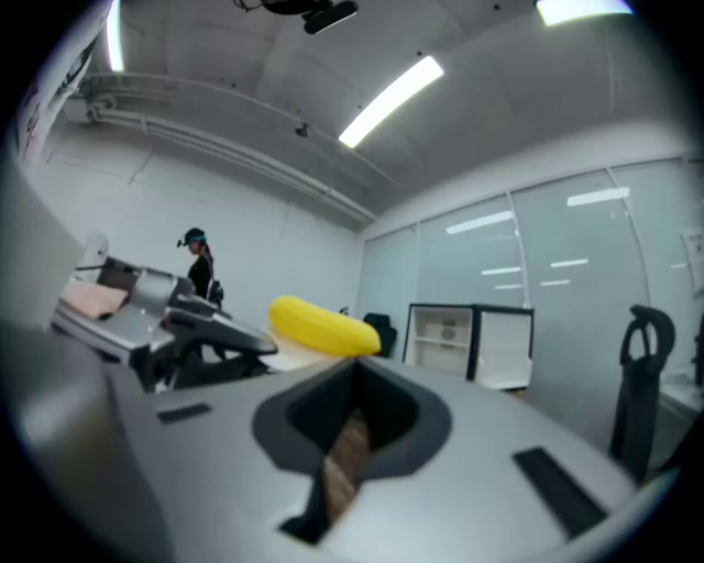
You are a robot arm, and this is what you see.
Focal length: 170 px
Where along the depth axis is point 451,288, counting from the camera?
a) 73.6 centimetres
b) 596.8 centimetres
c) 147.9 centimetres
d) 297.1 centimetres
c
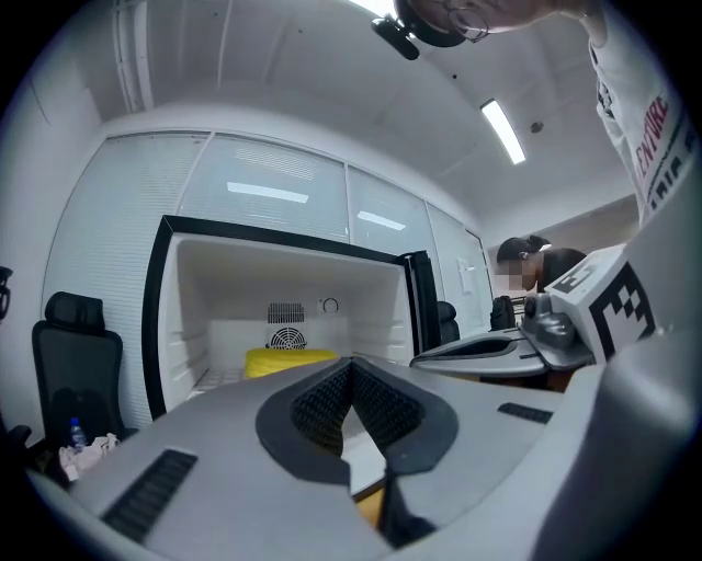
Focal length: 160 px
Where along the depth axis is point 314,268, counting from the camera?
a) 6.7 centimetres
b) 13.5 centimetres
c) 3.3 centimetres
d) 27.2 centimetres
d
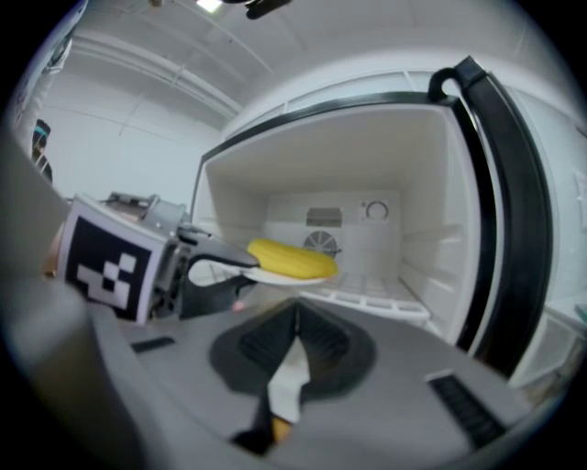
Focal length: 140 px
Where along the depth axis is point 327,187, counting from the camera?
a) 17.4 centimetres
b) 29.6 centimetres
b
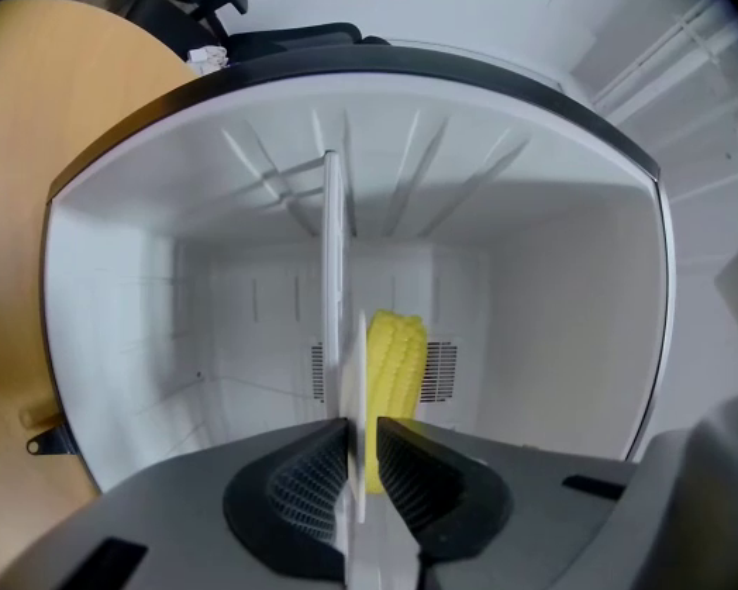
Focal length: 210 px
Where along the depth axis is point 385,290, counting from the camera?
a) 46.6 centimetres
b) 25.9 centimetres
b
